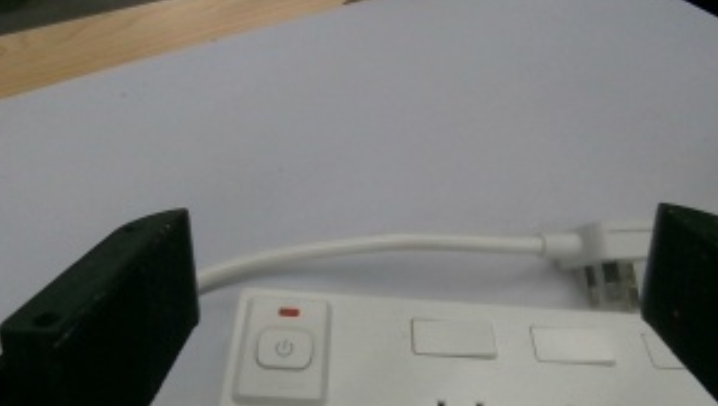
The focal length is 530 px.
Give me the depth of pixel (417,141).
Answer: about 0.292 metres
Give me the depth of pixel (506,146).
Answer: about 0.297 metres
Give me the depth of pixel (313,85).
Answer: about 0.315 metres
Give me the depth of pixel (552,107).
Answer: about 0.329 metres
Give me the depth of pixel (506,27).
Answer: about 0.392 metres
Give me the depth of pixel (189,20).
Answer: about 0.384 metres
